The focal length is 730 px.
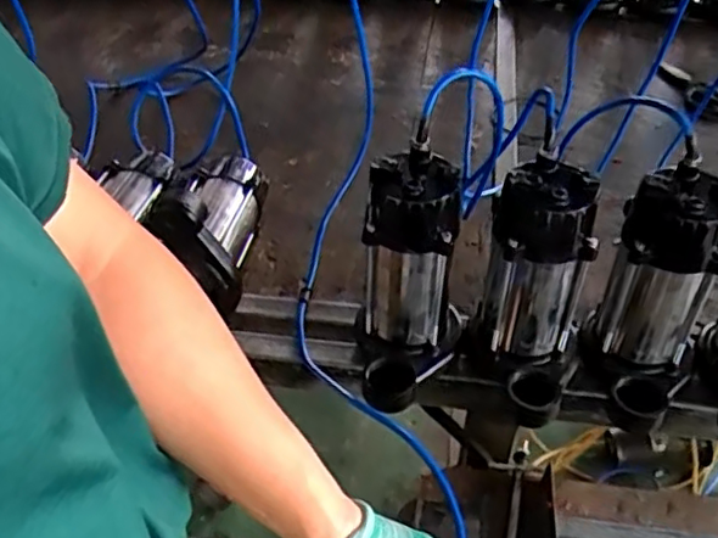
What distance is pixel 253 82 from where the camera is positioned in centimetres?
125.1

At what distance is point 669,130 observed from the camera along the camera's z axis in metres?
1.173

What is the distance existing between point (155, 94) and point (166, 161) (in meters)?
0.185

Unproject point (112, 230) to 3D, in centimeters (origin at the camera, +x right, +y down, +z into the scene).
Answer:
(-15.3, -2.4, 45.2)

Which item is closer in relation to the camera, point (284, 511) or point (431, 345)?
point (284, 511)

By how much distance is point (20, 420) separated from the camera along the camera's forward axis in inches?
10.69

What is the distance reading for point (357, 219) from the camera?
0.979 m

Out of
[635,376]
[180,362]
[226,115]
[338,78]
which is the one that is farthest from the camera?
[338,78]

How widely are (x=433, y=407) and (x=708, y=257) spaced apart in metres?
0.342

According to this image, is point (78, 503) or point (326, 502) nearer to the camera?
point (78, 503)

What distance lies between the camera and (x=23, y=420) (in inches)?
10.77

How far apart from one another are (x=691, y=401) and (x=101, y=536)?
25.90 inches

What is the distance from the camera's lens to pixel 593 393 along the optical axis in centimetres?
77.9

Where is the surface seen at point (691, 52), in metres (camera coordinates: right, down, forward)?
(0.621, -0.403, 1.357)

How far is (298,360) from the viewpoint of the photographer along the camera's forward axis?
32.38 inches

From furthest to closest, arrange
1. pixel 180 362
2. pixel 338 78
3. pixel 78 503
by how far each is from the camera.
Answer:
pixel 338 78, pixel 180 362, pixel 78 503

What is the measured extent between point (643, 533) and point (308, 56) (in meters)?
0.984

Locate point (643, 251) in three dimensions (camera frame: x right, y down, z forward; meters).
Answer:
(0.265, -0.016, 0.678)

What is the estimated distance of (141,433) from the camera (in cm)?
45.6

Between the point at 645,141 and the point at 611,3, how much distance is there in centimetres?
44.9

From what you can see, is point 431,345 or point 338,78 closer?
point 431,345

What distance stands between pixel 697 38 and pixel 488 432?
107.2 centimetres

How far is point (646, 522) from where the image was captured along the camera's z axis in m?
0.684
